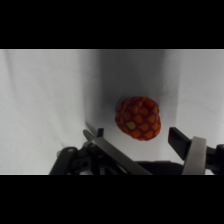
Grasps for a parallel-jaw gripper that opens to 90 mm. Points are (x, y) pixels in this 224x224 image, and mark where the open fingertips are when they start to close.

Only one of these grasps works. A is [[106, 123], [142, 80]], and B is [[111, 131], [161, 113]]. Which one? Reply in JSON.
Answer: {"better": "B", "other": "slips"}

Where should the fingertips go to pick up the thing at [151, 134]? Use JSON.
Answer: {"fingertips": [[117, 134], [157, 96]]}

